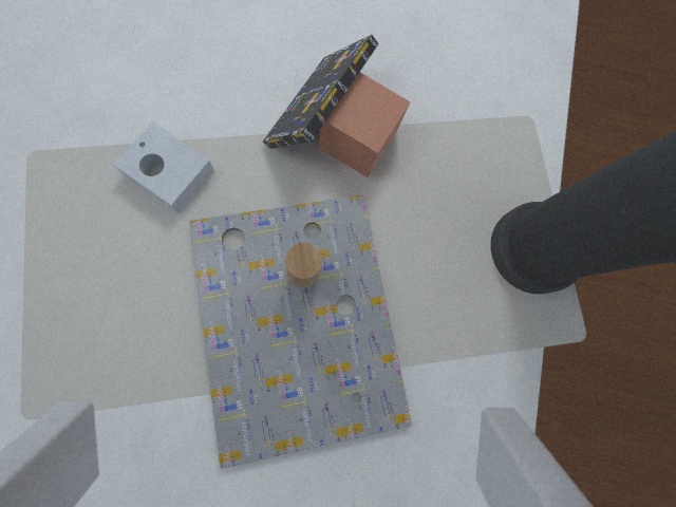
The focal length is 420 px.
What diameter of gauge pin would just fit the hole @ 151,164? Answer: Approx. 2.2 centimeters.
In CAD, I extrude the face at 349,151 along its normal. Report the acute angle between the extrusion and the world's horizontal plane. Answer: Approx. 0 degrees.
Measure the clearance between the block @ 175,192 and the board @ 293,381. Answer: Approx. 1.5 centimeters.
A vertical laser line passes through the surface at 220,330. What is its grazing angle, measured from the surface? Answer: Approx. 90 degrees.
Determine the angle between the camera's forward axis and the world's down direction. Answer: Approx. 14 degrees.
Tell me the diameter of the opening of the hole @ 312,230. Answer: Approx. 1.7 centimeters.
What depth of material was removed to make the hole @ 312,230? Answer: Approx. 0.5 centimeters.
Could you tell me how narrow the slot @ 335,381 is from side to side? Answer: Approx. 0.9 centimeters.
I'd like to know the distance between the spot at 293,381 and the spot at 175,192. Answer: Approx. 19.7 centimeters.
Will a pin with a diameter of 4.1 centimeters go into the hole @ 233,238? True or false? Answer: False.
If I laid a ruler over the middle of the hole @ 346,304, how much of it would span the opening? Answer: Approx. 1.9 centimeters.
